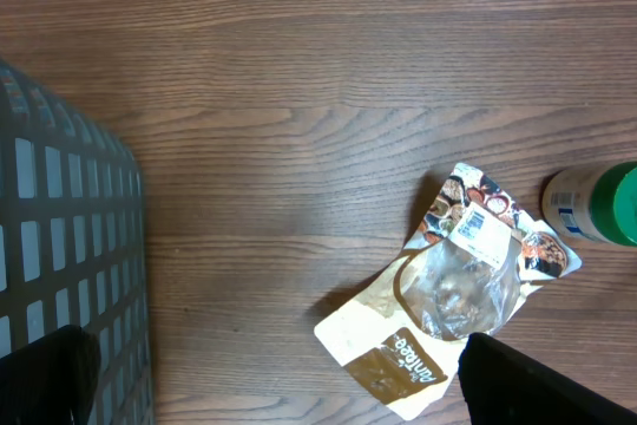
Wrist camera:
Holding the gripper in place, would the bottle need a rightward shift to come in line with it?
no
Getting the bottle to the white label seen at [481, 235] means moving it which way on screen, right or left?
left
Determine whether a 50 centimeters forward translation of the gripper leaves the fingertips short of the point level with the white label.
no
